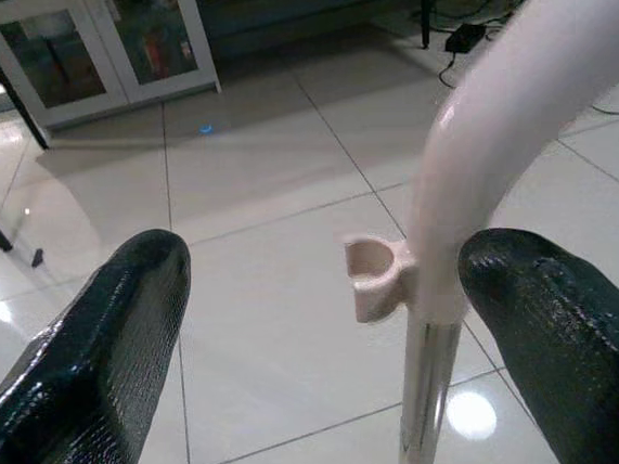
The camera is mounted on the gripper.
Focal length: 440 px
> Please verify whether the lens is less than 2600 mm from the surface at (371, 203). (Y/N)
Y
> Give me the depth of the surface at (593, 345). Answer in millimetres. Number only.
63
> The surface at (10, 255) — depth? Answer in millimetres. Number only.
1134
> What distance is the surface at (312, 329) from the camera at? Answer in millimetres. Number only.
855
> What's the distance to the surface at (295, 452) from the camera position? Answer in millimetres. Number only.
721
